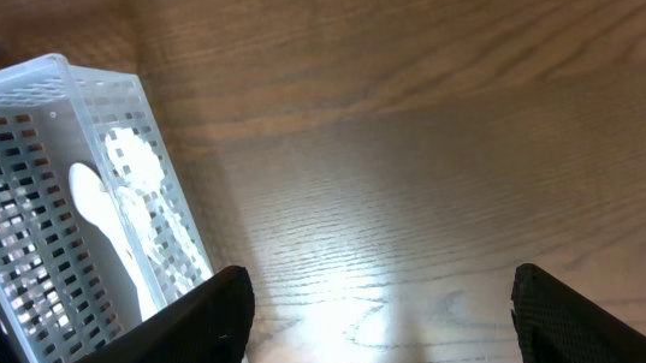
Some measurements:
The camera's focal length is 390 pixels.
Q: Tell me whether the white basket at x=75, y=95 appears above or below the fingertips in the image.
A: In the image, the white basket at x=75, y=95 is above the fingertips.
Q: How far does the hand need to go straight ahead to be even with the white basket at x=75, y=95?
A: Approximately 18.0 cm.
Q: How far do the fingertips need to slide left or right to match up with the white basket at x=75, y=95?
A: My estimate is 20.3 cm to the left.
